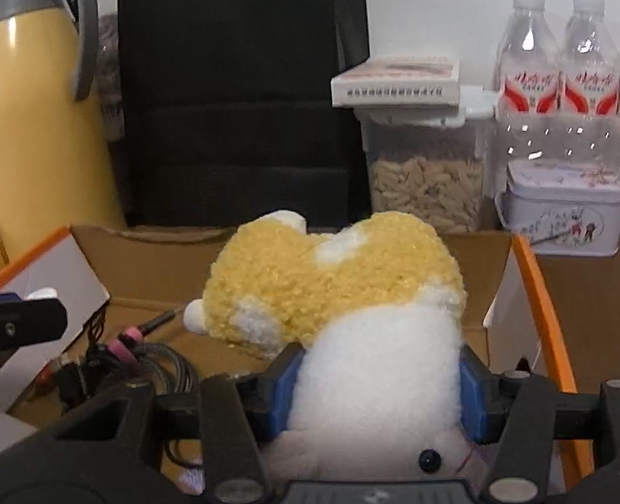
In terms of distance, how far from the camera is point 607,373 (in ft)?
0.755

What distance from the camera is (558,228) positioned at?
1.146 feet

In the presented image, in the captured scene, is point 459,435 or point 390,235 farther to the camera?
point 390,235

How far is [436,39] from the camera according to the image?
0.438 meters

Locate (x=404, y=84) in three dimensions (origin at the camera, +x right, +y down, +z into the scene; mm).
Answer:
(67, -124, 325)

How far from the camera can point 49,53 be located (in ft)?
1.119

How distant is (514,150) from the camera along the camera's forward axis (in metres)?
0.406

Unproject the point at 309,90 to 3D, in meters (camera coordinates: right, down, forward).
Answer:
(-0.003, -0.138, 0.388)

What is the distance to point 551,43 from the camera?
1.223 feet

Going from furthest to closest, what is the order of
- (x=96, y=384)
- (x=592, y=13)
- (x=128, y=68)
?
(x=128, y=68)
(x=592, y=13)
(x=96, y=384)

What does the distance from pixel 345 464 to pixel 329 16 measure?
35.0cm

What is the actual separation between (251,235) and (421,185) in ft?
0.804

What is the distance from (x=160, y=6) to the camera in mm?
409

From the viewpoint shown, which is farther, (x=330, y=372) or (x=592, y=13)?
(x=592, y=13)

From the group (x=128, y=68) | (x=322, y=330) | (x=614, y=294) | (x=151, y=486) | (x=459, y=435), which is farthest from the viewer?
(x=128, y=68)

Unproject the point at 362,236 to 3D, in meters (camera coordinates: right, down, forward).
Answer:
(0.017, -0.005, 0.150)

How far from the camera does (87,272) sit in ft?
1.120

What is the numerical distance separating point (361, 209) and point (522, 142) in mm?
168

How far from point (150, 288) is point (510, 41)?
0.393 metres

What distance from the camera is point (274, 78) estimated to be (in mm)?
397

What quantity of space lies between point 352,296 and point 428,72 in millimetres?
275

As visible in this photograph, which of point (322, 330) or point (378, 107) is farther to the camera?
point (378, 107)
